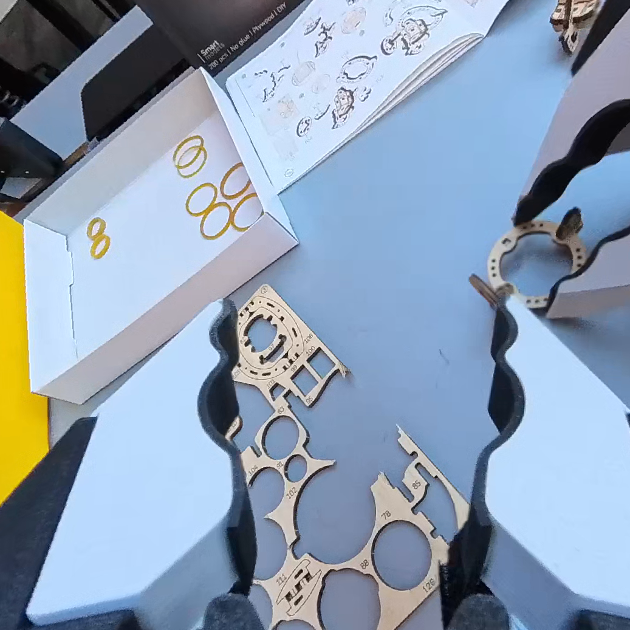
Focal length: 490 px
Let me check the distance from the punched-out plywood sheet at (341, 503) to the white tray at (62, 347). About 0.242 meters.
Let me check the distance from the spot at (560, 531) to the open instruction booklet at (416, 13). About 0.327 meters.
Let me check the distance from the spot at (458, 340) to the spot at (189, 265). About 0.197 meters.
